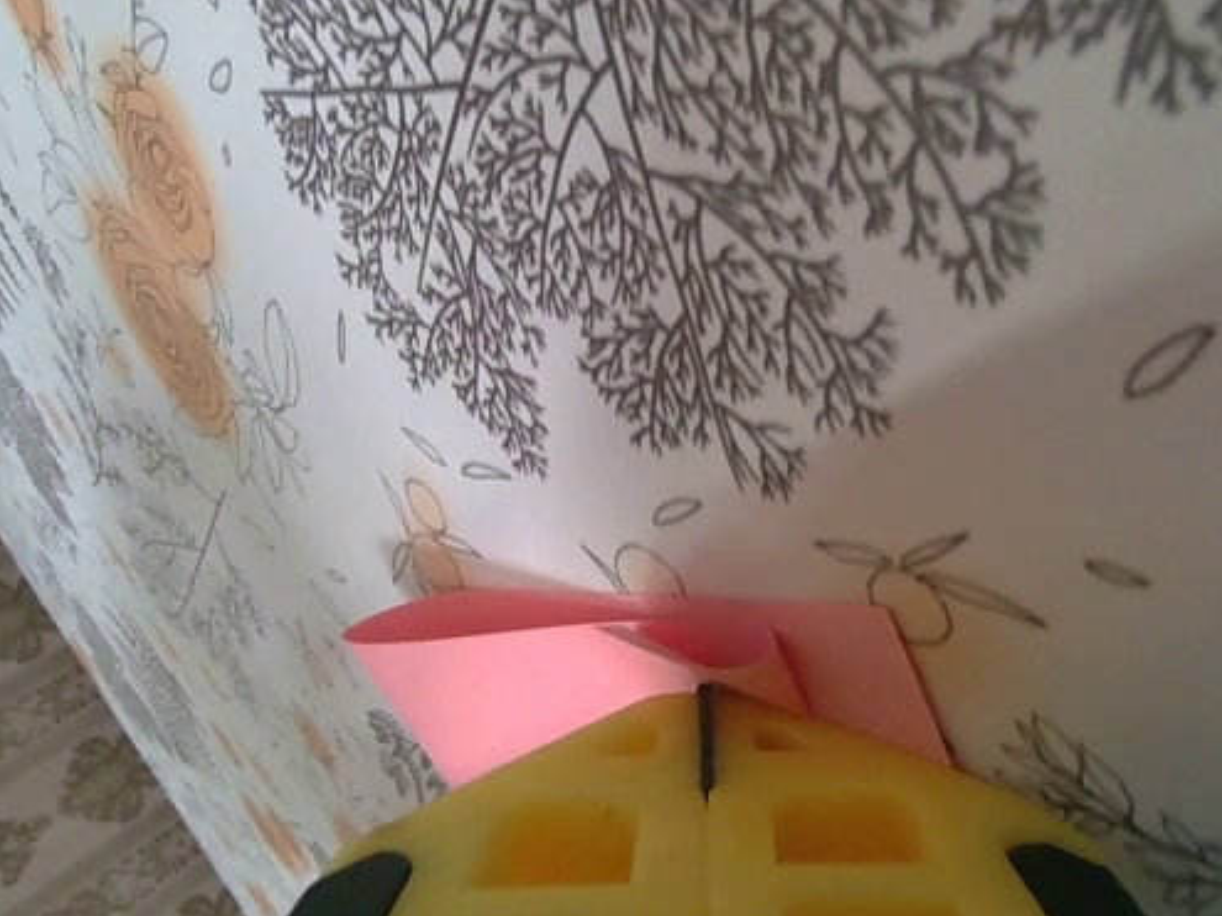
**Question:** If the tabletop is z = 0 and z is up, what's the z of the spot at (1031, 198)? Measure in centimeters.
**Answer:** about 0.0 centimetres

